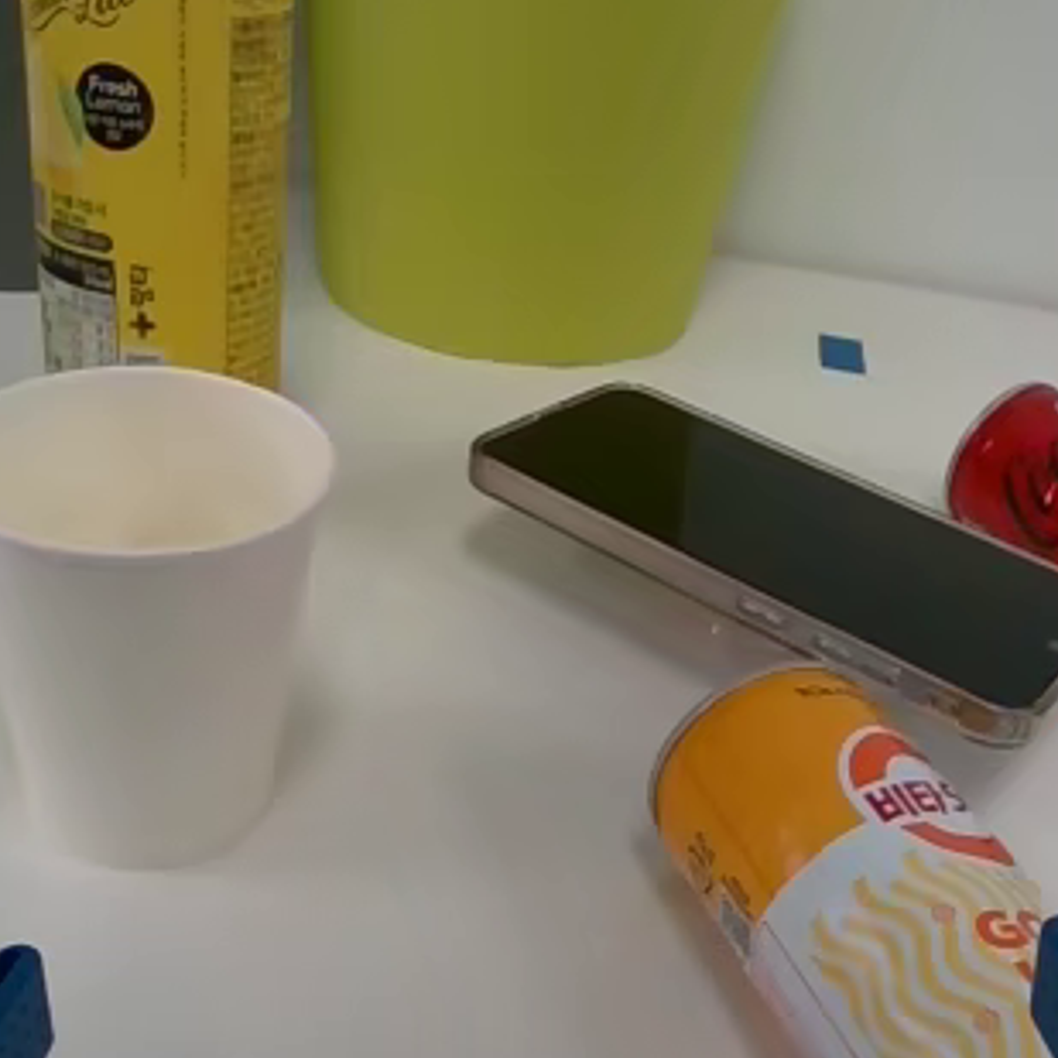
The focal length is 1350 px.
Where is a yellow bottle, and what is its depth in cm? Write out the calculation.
Location: (155, 66)
Endpoints: (22, 18), (292, 18)
Size in the image = 292 - 22 = 270 px
Physical size ≈ 6.2 cm
Depth = focal length · physical size / size in the image = 1350 · 6.2 / 270 = 31.0 cm
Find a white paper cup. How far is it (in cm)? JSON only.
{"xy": [131, 618], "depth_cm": 22.6}
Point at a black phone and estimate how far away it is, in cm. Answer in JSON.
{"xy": [792, 556], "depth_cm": 33.4}
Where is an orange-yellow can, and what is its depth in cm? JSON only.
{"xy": [926, 1022], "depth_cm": 20.6}
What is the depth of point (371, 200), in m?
0.490
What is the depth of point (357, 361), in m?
0.492
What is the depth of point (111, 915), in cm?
26.0
